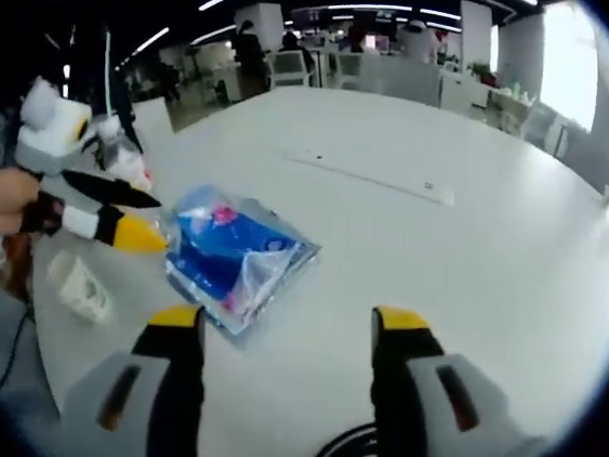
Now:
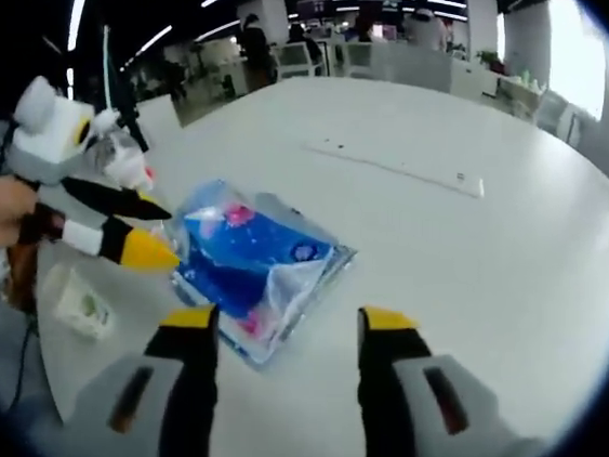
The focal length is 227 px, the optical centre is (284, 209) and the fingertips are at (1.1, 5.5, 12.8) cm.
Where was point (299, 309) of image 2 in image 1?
[270, 292]
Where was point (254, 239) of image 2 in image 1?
[237, 236]
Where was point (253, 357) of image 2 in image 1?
[230, 330]
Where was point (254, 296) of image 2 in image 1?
[232, 278]
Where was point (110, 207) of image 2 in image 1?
[106, 196]
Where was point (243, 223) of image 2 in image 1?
[228, 222]
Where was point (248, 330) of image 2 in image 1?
[226, 307]
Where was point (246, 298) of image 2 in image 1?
[226, 282]
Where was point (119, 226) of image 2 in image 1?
[113, 213]
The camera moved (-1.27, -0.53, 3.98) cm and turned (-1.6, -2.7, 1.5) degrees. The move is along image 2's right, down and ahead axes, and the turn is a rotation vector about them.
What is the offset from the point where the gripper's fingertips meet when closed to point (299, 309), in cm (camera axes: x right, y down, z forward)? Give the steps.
In image 1: (270, 292)
Lens distortion: too large to triangulate
Depth: about 14.8 cm
Right of the camera: about 1.0 cm
Down from the camera: about 7.0 cm
From the fingertips = (right, down, depth) - fingertips = (1.0, 7.0, 14.8) - (1.1, 5.5, 12.8) = (-0.1, 1.5, 2.0) cm
Would the fingertips close on that exact spot? no
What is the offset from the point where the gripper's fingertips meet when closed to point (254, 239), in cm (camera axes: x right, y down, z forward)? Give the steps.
In image 1: (237, 236)
Lens distortion: small
Without the rotation = (237, 236) rotated by (1.6, 2.7, -1.5) degrees = (249, 230)
Disparity in y = 230 - 239 = -9 px, too small to triangulate
Depth: about 18.9 cm
Right of the camera = (x - centre x) * depth / focal length = (254 - 284) * 18.9 / 227 = -2.5 cm
Down from the camera = (y - centre y) * depth / focal length = (239 - 209) * 18.9 / 227 = 2.5 cm
From the fingertips = (right, down, depth) - fingertips = (-2.5, 2.5, 18.9) - (1.1, 5.5, 12.8) = (-3.6, -3.0, 6.1) cm
Would the fingertips close on that exact spot? no
